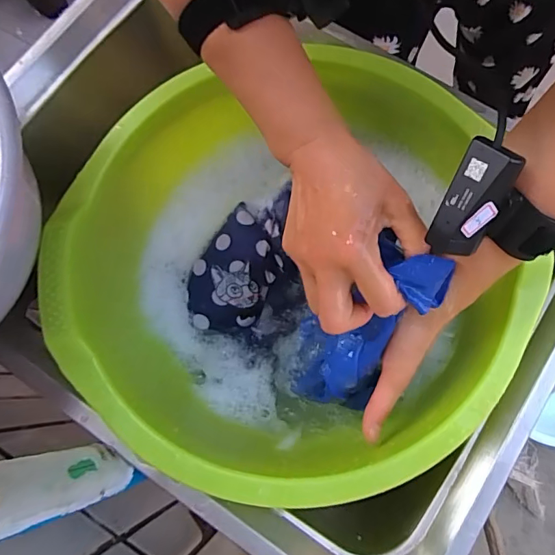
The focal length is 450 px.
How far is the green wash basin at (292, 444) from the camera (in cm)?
43.5
